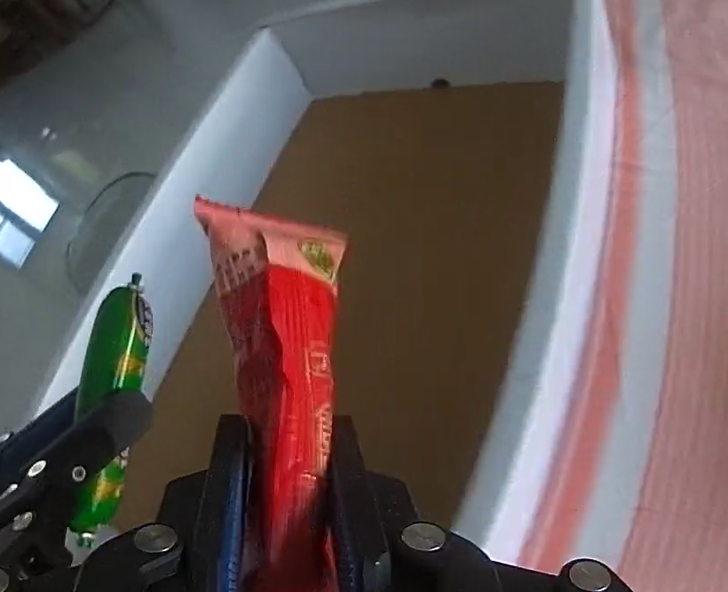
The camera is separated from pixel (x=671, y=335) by 11 inches.
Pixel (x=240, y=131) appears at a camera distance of 18 inches.
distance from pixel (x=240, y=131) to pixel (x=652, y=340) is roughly 14 inches
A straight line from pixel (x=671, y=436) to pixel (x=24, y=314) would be 77 inches long.
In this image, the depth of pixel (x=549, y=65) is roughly 15 inches.
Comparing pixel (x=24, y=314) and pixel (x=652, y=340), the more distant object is pixel (x=24, y=314).
